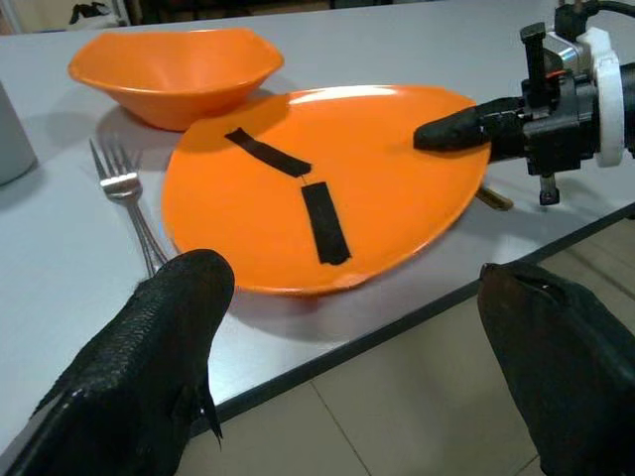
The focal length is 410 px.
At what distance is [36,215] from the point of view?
27.3cm

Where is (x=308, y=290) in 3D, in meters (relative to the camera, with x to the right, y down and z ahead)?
(-0.006, 0.024, 0.195)

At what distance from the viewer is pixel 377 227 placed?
9.36 inches

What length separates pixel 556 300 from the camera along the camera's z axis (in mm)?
72

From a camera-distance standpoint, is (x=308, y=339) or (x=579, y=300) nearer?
(x=579, y=300)

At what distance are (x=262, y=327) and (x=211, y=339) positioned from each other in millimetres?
121

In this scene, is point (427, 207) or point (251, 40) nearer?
point (427, 207)

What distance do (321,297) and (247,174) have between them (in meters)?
0.118

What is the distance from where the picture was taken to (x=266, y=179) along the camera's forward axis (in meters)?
0.286

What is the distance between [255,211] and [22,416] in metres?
0.155

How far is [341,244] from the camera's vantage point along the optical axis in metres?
0.230

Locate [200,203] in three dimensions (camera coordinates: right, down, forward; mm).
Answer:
(-77, -23, 260)

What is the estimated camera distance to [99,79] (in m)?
0.340

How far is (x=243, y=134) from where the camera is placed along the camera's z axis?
1.073ft

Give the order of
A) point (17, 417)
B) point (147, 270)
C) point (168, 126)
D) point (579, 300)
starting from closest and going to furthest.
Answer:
point (579, 300) → point (17, 417) → point (147, 270) → point (168, 126)

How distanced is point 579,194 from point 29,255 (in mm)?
382

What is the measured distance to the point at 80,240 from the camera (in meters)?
0.256

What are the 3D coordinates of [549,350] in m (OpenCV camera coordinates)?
(0.041, 0.020, 0.071)

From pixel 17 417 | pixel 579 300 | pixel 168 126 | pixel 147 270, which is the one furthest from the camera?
pixel 168 126

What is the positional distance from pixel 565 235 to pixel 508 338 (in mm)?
221

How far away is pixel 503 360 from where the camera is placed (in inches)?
3.40

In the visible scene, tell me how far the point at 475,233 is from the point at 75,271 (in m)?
0.251

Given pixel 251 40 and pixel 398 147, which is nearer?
pixel 398 147
